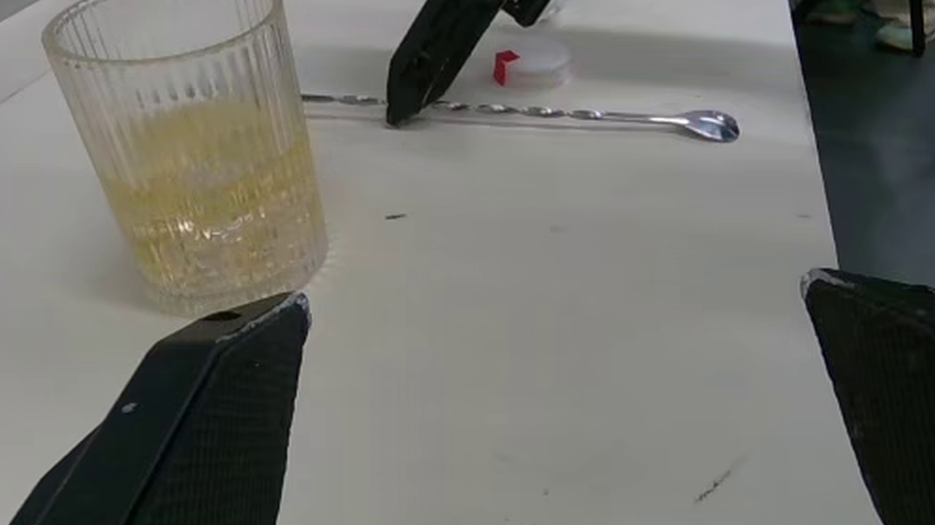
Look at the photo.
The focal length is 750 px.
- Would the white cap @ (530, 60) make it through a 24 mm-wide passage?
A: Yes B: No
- B
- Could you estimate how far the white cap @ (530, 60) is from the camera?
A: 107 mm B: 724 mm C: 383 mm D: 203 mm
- C
